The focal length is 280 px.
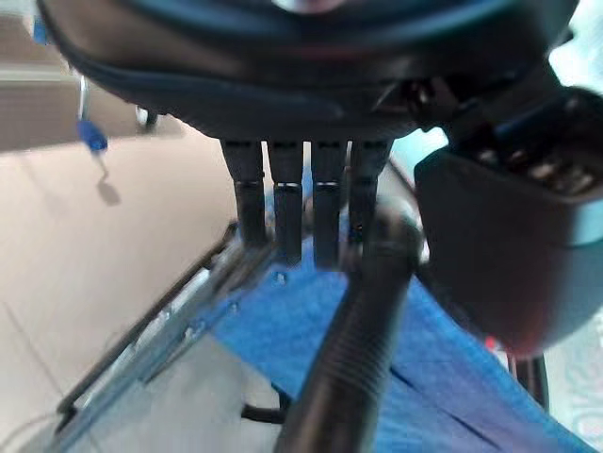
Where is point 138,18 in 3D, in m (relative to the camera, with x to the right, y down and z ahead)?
(-0.027, -0.033, 0.043)

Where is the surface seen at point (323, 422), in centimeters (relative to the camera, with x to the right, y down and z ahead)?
(0.2, 4.5, 6.9)

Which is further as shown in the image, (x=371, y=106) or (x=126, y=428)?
(x=126, y=428)

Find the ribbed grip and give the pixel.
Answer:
[353,367]

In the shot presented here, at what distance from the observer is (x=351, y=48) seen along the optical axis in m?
0.045

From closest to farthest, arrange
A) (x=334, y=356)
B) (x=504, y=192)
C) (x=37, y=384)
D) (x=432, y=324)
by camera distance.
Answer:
1. (x=504, y=192)
2. (x=334, y=356)
3. (x=432, y=324)
4. (x=37, y=384)

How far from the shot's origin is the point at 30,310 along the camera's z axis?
0.583 metres

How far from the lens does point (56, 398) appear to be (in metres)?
0.545

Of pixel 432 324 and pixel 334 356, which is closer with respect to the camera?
pixel 334 356

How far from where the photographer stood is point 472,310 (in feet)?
0.223

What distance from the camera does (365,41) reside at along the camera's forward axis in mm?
45

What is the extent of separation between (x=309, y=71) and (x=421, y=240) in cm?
8.3

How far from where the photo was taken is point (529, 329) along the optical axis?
5.9 cm

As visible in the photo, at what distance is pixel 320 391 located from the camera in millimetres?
74

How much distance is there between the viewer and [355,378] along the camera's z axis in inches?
2.95

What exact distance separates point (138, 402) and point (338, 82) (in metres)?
0.810

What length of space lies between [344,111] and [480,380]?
23.9 cm

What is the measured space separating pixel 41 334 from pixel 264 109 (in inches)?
31.20
